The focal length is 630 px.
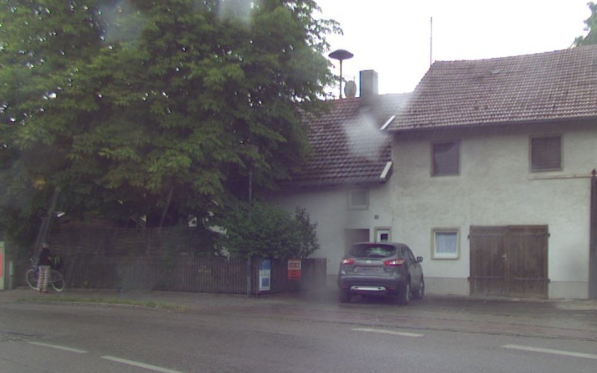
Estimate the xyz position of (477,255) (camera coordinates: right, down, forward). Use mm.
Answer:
(5622, 2093, 19063)

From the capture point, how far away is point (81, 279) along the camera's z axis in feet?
68.5

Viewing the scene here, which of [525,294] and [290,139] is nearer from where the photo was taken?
[525,294]

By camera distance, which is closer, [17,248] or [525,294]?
[525,294]

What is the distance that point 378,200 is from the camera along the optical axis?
2086cm

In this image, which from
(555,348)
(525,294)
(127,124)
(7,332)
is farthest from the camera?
(525,294)

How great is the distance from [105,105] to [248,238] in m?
6.55

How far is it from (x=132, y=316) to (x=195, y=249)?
4.95 metres

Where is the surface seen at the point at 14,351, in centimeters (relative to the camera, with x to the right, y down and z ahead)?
(-404, 231, 929)

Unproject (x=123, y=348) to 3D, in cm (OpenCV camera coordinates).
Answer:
(-258, 234, 946)

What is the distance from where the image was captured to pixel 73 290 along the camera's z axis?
21120mm

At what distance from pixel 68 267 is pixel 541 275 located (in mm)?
15111

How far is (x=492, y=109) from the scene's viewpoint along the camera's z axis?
19546 millimetres

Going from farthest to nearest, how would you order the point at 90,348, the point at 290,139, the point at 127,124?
1. the point at 290,139
2. the point at 127,124
3. the point at 90,348

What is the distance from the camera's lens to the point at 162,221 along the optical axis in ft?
71.0

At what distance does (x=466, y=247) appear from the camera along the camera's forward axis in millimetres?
19287

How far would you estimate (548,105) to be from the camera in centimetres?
1866

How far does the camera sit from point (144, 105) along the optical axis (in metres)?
17.9

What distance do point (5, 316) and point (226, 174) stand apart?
656 cm

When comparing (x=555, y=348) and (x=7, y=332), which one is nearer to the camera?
(x=555, y=348)

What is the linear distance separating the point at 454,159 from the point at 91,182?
10847 mm

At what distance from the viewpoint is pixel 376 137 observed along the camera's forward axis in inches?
918

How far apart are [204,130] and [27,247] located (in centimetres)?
962
